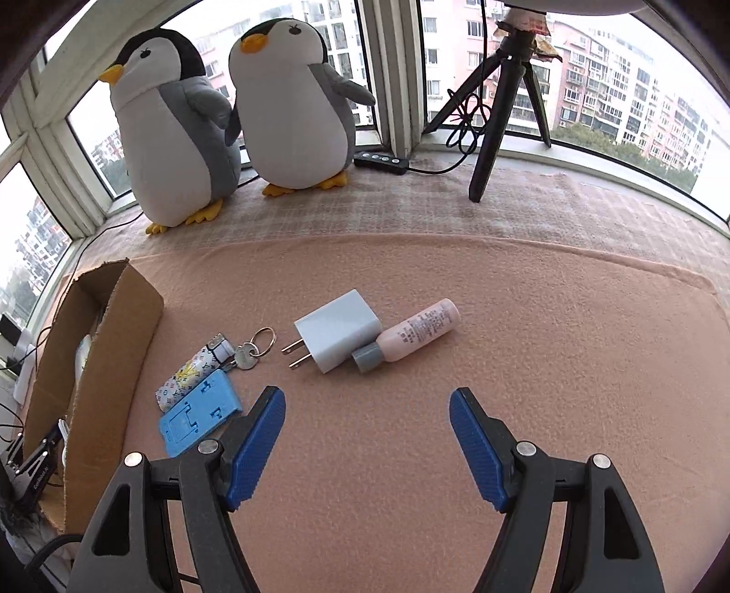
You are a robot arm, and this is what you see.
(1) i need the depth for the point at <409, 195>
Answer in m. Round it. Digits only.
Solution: 0.27
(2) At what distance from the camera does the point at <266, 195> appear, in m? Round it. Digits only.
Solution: 0.31
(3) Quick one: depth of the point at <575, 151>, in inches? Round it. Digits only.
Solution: 11
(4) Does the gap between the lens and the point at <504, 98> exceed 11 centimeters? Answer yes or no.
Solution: yes
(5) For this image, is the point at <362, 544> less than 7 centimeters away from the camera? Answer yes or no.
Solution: no
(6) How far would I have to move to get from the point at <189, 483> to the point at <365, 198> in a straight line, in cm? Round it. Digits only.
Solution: 28
